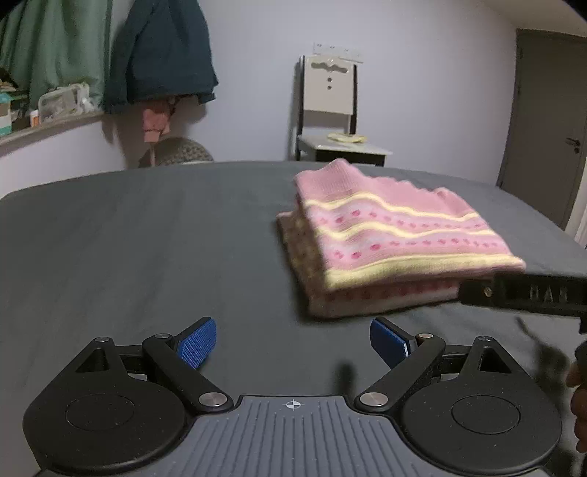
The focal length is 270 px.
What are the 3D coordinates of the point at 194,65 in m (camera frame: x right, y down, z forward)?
(-0.455, -0.836, 0.977)

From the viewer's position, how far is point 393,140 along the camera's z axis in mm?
1743

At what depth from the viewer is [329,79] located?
57.05 inches

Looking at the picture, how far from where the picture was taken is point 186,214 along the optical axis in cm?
33.0

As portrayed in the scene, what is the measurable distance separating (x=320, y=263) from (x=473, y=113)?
2.373 m

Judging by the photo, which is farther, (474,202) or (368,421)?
(474,202)

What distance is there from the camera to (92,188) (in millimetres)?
398

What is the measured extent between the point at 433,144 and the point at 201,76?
5.494ft

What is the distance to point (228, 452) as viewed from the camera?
0.043 metres

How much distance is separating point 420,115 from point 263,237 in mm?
1921

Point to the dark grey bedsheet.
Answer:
(146, 239)

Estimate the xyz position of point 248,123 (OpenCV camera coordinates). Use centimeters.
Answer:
(-28.5, -76.5, 151.9)

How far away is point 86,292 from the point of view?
0.188m

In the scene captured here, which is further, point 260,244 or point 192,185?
point 192,185

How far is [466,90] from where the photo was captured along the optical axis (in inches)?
63.08

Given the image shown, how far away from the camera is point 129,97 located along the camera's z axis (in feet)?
3.074

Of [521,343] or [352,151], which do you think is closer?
[521,343]

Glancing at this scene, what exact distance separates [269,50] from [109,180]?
1.372 m
